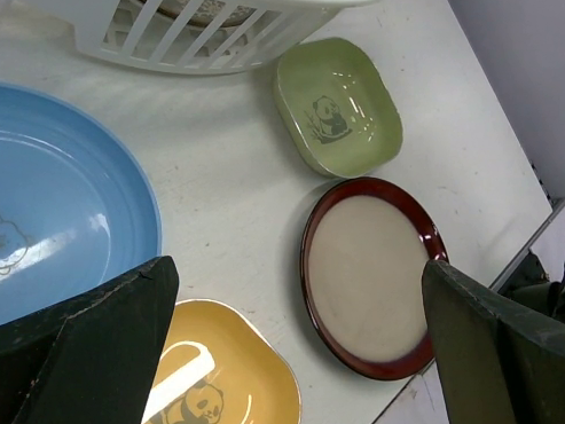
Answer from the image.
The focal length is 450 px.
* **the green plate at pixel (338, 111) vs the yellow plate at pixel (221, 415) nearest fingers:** the yellow plate
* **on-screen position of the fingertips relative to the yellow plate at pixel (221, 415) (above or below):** above
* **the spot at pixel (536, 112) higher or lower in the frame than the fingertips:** higher
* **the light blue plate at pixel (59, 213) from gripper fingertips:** 9.3 inches
